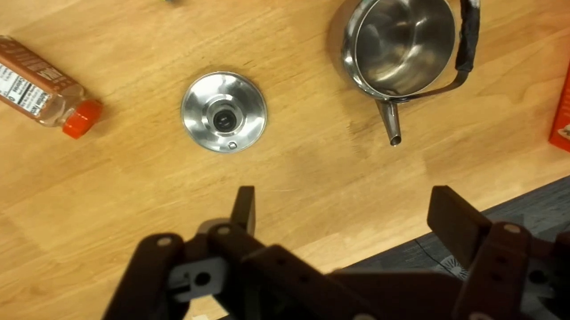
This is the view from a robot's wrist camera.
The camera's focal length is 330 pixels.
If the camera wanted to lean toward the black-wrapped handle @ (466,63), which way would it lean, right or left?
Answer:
Right.
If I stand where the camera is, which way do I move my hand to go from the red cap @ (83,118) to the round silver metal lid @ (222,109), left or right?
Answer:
Right.
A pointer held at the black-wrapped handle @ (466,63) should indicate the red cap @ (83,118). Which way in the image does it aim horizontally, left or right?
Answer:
Left.
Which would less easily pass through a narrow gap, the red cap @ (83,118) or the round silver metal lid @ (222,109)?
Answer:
The round silver metal lid.
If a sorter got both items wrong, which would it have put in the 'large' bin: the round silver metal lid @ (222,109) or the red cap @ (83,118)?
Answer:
The red cap.
